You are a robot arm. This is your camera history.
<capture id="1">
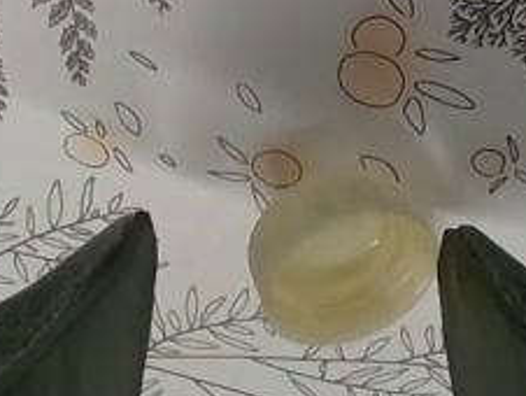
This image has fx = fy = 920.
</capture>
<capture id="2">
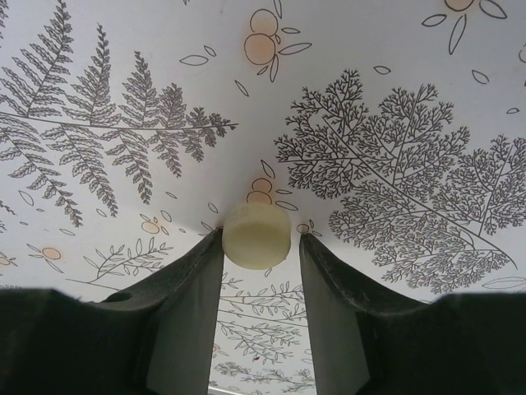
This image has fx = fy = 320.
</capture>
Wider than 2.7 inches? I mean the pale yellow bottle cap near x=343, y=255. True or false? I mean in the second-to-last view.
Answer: False
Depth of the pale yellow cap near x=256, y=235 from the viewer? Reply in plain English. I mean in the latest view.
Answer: The pale yellow cap near x=256, y=235 is at a depth of 5.4 inches.
